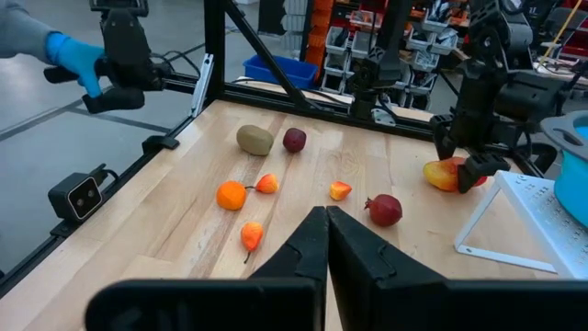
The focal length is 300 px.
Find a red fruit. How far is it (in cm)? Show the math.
Position in the image: (384, 206)
Endpoints: (379, 195), (388, 225)
Size in the image = √((388 − 379)² + (225 − 195)²) = 31 px
Physical size ≈ 4.5 cm
Distance from the camera = focal length × physical size ÷ size in the image = 300 × 4.5 ÷ 31 = 43.5 cm
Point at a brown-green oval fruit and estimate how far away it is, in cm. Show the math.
Position in the image: (254, 138)
Endpoints: (237, 132), (270, 147)
Size in the image = √((270 − 237)² + (147 − 132)²) = 36 px
Physical size ≈ 6.9 cm
Distance from the camera = focal length × physical size ÷ size in the image = 300 × 6.9 ÷ 36 = 57.5 cm
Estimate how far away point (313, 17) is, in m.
2.488
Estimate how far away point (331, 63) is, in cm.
242.7
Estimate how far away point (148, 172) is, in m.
0.480
